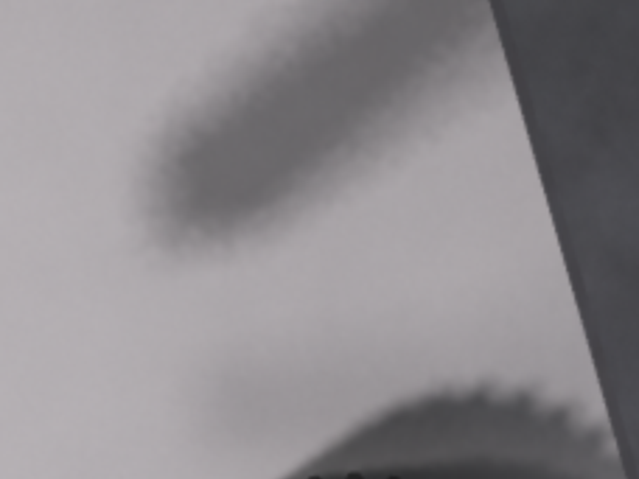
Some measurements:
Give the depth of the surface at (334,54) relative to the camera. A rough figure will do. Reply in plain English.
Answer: It's 159 millimetres away.
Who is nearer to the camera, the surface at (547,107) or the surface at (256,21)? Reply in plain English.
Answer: Going with the surface at (256,21).
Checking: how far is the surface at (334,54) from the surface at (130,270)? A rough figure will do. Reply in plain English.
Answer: Estimated: 41 millimetres.
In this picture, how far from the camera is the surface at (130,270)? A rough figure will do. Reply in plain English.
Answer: That's 164 millimetres.
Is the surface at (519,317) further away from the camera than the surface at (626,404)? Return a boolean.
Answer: False
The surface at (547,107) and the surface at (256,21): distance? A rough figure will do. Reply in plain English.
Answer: roughly 821 millimetres
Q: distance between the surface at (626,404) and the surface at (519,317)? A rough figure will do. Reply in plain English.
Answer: ~862 millimetres
